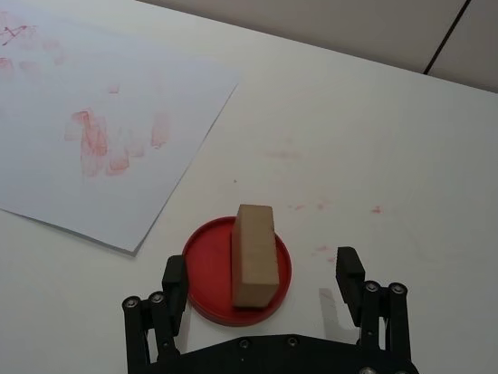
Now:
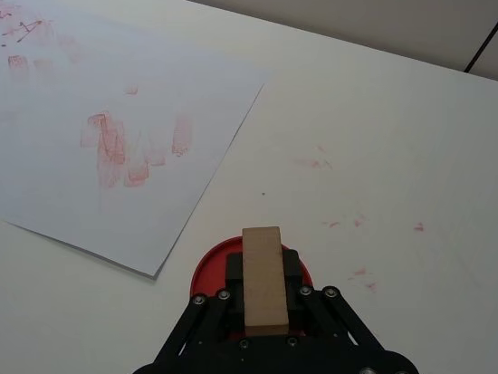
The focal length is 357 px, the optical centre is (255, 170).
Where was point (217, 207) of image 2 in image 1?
[192, 193]
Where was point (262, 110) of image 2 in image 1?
[234, 107]
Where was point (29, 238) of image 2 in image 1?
[16, 222]
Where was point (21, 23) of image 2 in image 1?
[6, 28]
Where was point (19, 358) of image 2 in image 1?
[8, 326]
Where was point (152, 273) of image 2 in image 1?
[132, 250]
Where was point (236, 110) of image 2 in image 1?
[211, 107]
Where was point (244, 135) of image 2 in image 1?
[218, 129]
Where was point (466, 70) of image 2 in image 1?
[425, 72]
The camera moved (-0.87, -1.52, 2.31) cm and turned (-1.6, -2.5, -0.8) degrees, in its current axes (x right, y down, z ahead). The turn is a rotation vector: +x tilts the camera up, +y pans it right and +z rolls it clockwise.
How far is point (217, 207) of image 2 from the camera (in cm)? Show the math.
In image 1: (192, 193)
Lens distortion: small
Corrected for the turn = (192, 193) rotated by (1.6, 2.5, 0.8) degrees = (208, 182)
Disparity in y = 182 - 207 = -25 px
Pixels from centre = 182 - 170 = 12 px
Depth = (focal length * move down - pixels from centre * move ahead) / disparity = (357 * (-1.52) - 12 * 2.31) / (-25) = (-542.64 - 27.72) / (-25) = -570.36 / (-25) = 22.8 cm
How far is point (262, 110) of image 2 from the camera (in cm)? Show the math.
In image 1: (234, 107)
Lens distortion: small
Corrected for the turn = (234, 107) rotated by (1.6, 2.5, 0.8) degrees = (250, 97)
Disparity in y = 97 - 110 = -13 px
Pixels from centre = 97 - 170 = -73 px
Depth = (focal length * move down - pixels from centre * move ahead) / disparity = (357 * (-1.52) - (-73) * 2.31) / (-13) = (-542.64 - (-168.63)) / (-13) = -374.01 / (-13) = 28.8 cm
